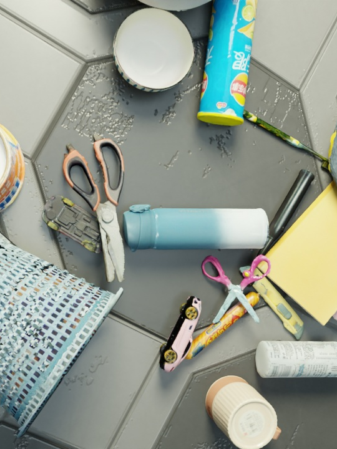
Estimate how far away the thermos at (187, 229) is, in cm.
86.9
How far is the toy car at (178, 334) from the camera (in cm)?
87.8
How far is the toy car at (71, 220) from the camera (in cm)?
83.8
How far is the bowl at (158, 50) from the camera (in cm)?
83.7
